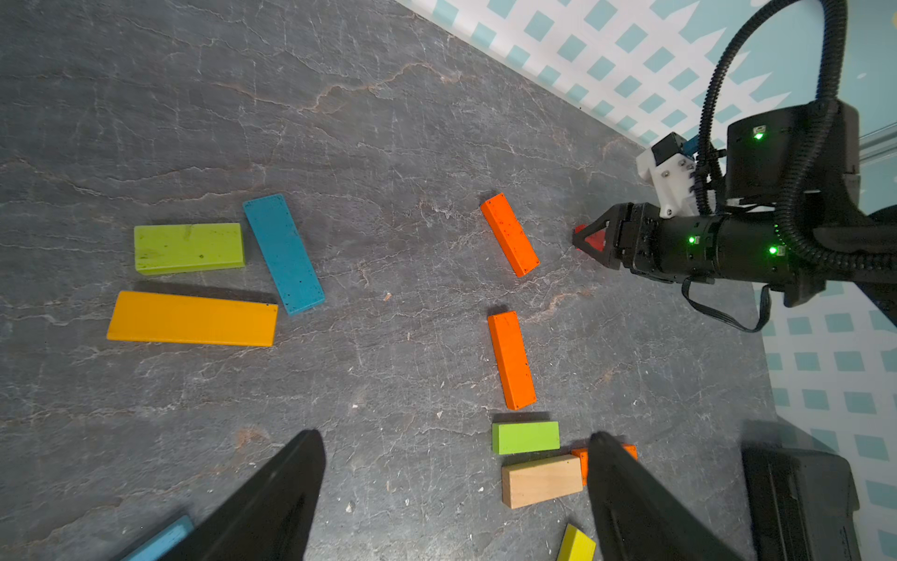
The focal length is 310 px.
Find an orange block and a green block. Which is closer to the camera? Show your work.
Orange block: at (496, 209), depth ≈ 35.3 cm
Green block: at (179, 248), depth ≈ 21.6 cm
Comparison: 21.6 < 35.3
Closer to the camera: green block
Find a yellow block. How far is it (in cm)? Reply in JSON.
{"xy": [151, 318], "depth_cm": 20.1}
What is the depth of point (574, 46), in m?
0.45
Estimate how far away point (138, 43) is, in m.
0.24
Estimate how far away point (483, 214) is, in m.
0.36
